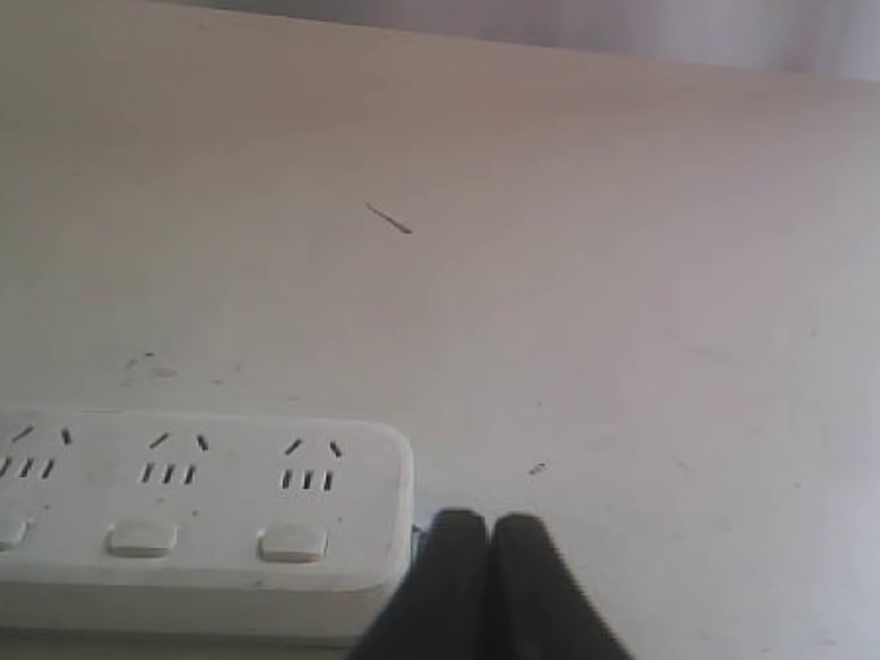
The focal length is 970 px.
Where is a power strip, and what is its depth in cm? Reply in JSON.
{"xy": [73, 521], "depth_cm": 27.2}
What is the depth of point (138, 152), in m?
0.548
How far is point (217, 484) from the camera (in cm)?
28.7
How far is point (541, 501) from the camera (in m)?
0.349
